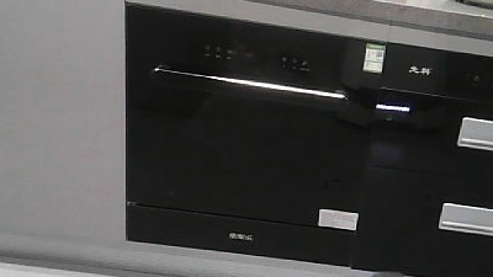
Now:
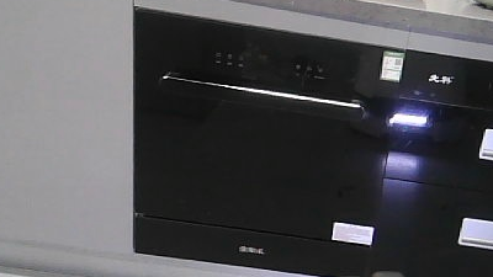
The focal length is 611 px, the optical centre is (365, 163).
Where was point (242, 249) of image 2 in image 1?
[231, 236]
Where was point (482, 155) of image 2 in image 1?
[460, 143]
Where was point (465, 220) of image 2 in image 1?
[445, 205]
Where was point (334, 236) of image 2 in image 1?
[320, 222]
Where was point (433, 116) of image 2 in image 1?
[413, 105]
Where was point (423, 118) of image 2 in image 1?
[404, 108]
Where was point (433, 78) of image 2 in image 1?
[413, 69]
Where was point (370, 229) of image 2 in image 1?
[354, 215]
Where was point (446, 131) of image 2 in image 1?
[426, 120]
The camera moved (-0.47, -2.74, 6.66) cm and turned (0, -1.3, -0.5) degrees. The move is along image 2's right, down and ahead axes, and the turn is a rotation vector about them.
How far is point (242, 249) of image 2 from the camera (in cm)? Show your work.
Match in image 1: (231, 236)
Lens distortion: small
With the camera's turn undone = (231, 236) rotated by (0, 1.3, 0.5) degrees = (245, 235)
Disparity in y = 235 - 249 = -14 px
Pixels from centre = 235 - 163 = 72 px
Depth = (focal length * move down - pixels from centre * move ahead) / disparity = (611 * (-2.74) - 72 * 6.66) / (-14) = (-1674.14 - 479.52) / (-14) = -2153.66 / (-14) = 153.8 cm
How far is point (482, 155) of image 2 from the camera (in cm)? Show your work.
Match in image 1: (460, 143)
Lens distortion: small
With the camera's turn undone = (460, 143) rotated by (0, 1.3, 0.5) degrees = (474, 144)
Disparity in y = 144 - 155 = -11 px
Pixels from centre = 144 - 163 = -19 px
Depth = (focal length * move down - pixels from centre * move ahead) / disparity = (611 * (-2.74) - (-19) * 6.66) / (-11) = (-1674.14 - (-126.54)) / (-11) = -1547.6 / (-11) = 140.7 cm
